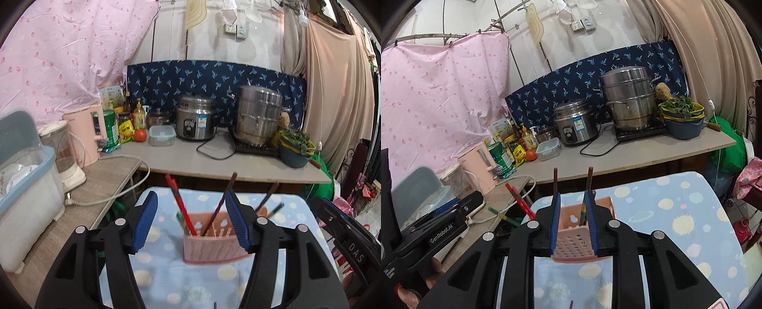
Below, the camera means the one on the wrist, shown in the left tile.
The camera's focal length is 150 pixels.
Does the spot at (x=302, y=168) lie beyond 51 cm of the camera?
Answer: Yep
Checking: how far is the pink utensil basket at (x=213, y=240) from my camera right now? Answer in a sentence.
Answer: The photo places the pink utensil basket at (x=213, y=240) at a depth of 22.3 cm.
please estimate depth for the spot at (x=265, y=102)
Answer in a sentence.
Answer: The spot at (x=265, y=102) appears at a camera distance of 63.8 cm.
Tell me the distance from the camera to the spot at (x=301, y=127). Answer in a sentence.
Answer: The distance from the camera to the spot at (x=301, y=127) is 88.8 cm.
